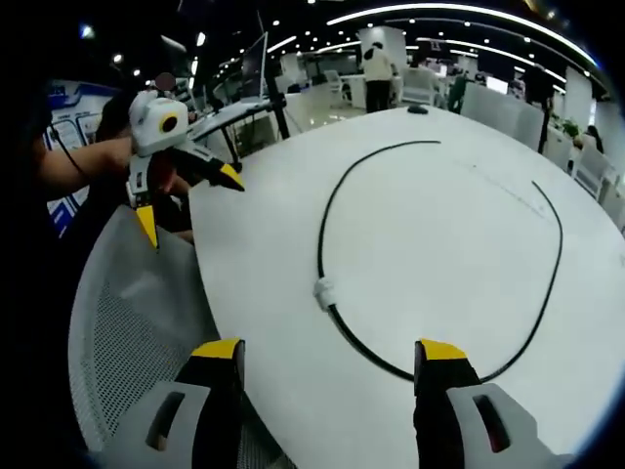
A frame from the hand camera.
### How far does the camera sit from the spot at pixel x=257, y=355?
around 19.1 cm

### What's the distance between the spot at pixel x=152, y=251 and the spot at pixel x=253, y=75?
around 62.4 cm

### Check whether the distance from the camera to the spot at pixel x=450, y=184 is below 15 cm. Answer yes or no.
no

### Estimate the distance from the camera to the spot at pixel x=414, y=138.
around 50.9 cm

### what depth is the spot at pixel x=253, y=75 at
around 49.4 cm

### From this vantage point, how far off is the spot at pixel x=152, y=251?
around 24.5 cm

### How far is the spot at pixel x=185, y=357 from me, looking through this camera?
around 18.3 cm

